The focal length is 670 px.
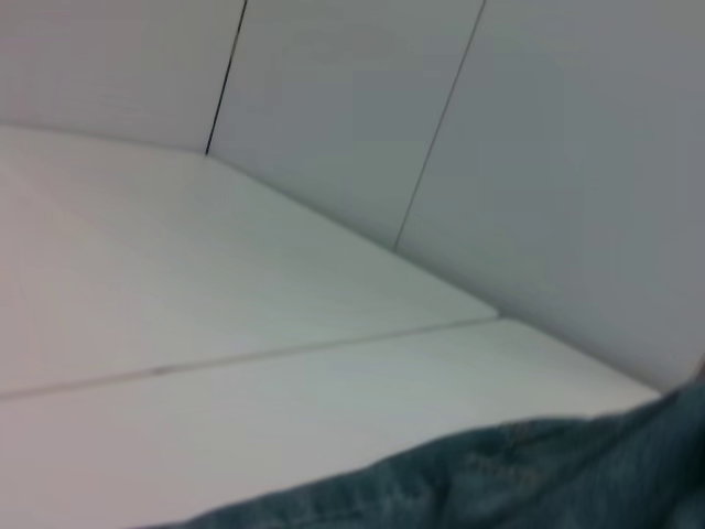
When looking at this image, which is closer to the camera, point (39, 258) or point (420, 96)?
point (39, 258)

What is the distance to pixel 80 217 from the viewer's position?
60.9 centimetres

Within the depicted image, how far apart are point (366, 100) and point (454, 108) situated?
130mm

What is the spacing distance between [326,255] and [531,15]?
1.160ft

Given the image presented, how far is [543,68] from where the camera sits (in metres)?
0.756

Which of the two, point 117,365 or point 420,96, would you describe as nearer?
point 117,365

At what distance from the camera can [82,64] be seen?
85.1 centimetres

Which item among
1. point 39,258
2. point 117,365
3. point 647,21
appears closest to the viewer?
point 117,365

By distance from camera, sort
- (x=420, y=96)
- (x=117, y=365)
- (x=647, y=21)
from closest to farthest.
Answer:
(x=117, y=365)
(x=647, y=21)
(x=420, y=96)

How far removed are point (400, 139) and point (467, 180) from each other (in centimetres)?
11.0

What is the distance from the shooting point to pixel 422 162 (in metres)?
0.856

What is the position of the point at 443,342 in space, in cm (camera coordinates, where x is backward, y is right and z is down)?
(-60.9, 8.9, 6.7)

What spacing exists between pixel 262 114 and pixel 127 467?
758 millimetres

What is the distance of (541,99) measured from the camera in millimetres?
760

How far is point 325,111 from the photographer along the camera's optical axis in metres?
0.934

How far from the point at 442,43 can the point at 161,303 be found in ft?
1.696

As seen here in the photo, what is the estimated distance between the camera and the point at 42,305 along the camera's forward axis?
1.405 feet

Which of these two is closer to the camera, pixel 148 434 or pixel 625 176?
pixel 148 434

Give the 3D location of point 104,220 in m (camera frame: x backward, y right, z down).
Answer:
(-0.620, -0.221, -0.043)

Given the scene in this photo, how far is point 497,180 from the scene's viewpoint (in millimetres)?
798

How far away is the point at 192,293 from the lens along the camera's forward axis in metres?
0.524

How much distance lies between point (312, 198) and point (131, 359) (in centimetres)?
59.0

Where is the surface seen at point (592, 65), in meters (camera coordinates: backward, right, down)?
(-0.725, 0.264, -0.217)
